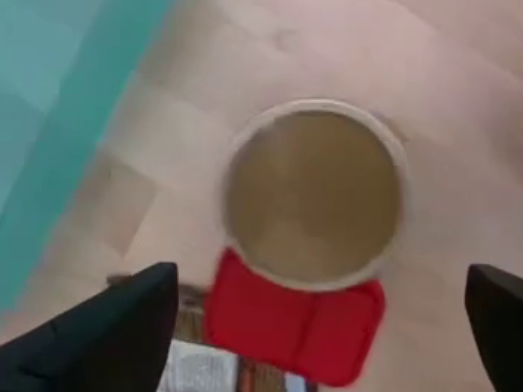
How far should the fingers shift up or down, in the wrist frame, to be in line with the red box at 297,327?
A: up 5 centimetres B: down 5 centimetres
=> B
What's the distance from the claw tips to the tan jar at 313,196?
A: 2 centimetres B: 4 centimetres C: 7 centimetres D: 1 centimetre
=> B
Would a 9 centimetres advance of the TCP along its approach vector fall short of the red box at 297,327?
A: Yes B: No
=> B
